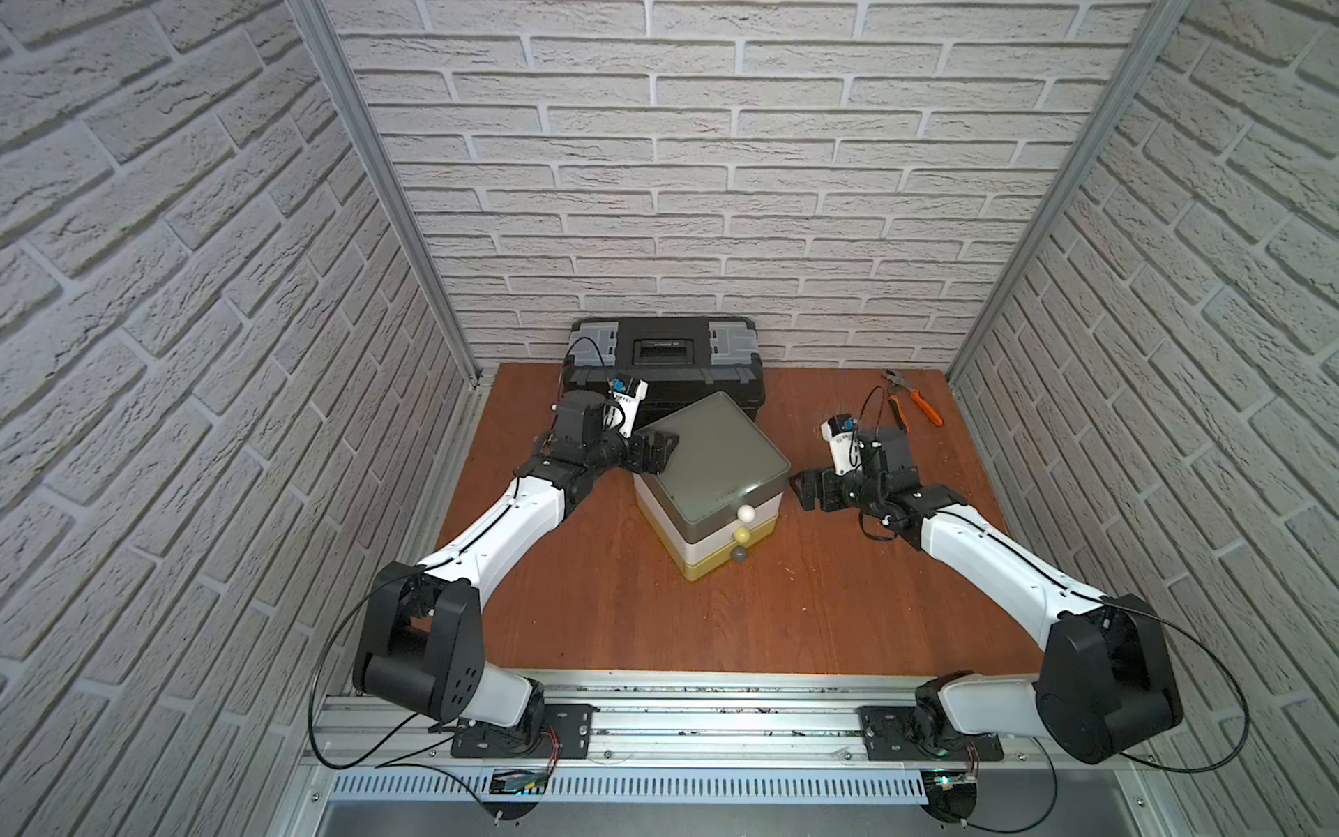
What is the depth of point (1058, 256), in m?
0.927
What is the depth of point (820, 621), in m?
0.866
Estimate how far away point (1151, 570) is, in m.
0.734
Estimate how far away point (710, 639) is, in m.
0.840
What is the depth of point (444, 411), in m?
1.148
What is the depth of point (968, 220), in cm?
96.5
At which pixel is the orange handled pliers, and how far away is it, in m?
(894, 393), 1.197 m
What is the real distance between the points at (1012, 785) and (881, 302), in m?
0.878
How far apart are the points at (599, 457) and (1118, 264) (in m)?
0.859
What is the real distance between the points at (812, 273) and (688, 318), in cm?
27.8
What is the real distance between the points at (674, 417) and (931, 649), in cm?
58.0
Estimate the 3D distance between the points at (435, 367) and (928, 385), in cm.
114.2
